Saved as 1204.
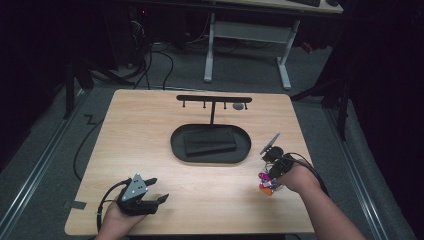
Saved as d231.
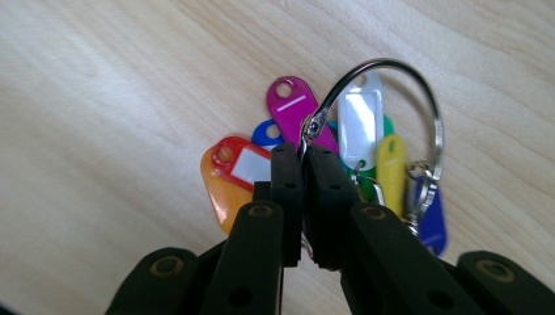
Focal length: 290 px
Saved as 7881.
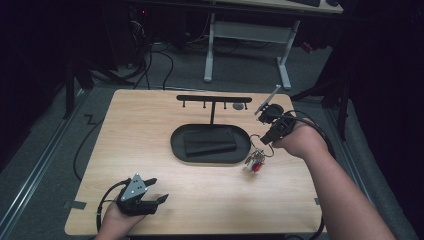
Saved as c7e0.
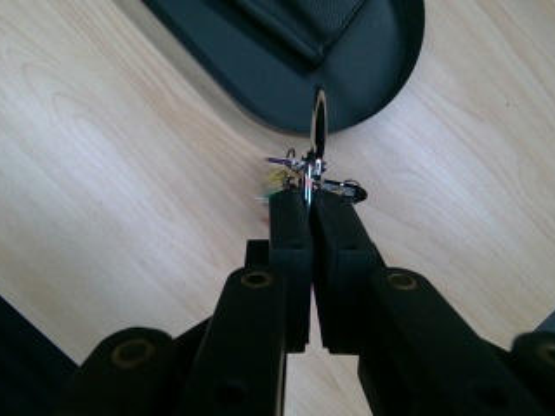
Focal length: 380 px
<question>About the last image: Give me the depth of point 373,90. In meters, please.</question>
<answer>0.287</answer>
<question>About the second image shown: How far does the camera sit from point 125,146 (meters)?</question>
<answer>0.137</answer>
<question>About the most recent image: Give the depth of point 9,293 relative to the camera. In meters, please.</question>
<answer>0.286</answer>
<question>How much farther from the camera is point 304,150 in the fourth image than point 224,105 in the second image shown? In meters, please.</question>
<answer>0.157</answer>
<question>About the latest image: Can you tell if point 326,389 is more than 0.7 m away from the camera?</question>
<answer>No</answer>
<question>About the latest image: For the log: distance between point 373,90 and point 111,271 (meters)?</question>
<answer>0.244</answer>
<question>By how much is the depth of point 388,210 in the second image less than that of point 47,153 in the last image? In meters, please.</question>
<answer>0.203</answer>
